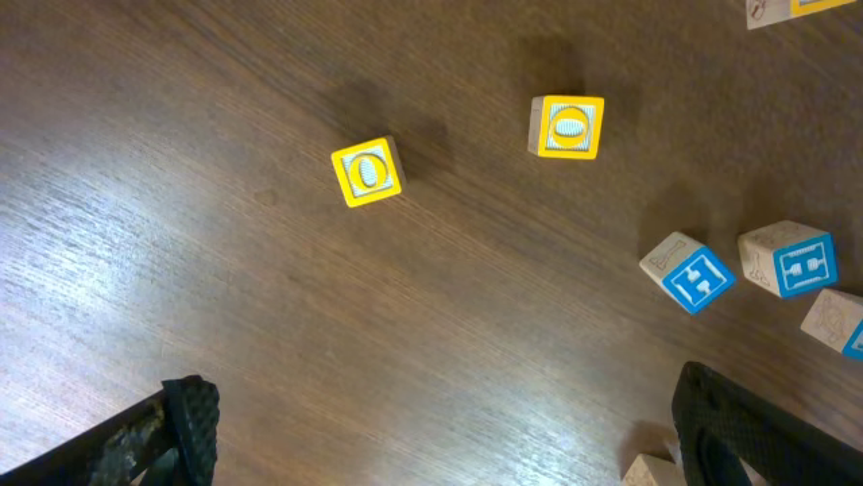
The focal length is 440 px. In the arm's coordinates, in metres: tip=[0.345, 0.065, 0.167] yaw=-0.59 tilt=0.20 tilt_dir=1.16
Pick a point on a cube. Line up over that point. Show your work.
Cube: at (688, 270)
Spot straight below the gripper: (441, 224)
Offset right in the image: about 0.136 m
Offset up in the image: about -0.016 m
Image right, in the arm's axes = (cos(yaw), sin(yaw)) = (cos(-0.59), sin(-0.59)) = (0.831, -0.556)
Image up, in the arm's axes = (-sin(yaw), cos(yaw)) = (0.556, 0.831)
Move = offset right * image right + offset up * image up = 0.136 * (0.831, -0.556) + (-0.016) * (0.556, 0.831) = (0.104, -0.089) m
Target = tip + move = (0.345, 0.065) + (0.104, -0.089) = (0.449, -0.024) m
Distance to move = sqrt(0.104^2 + (-0.089)^2) = 0.137 m
Already lined up (within 0.02 m)? 0.137 >= 0.02, so no
